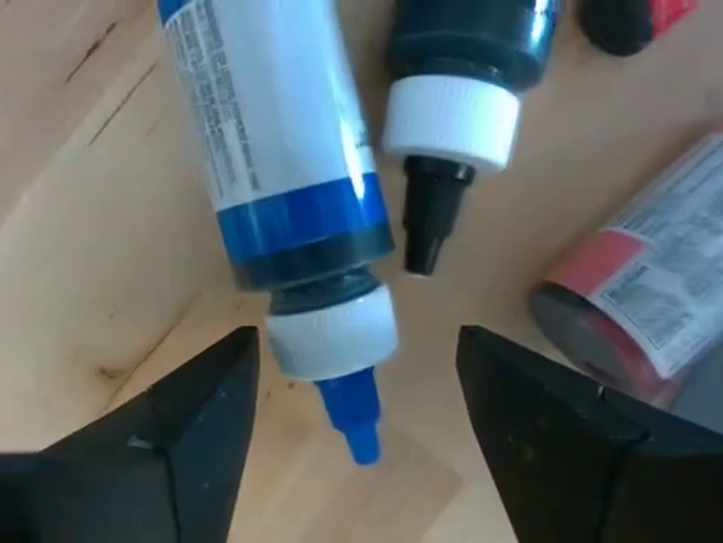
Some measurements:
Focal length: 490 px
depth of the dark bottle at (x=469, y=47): 10 cm.
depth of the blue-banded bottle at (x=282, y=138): 8 cm.
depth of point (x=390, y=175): 12 cm.
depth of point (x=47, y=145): 11 cm.
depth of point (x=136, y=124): 11 cm.
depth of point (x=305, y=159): 9 cm.
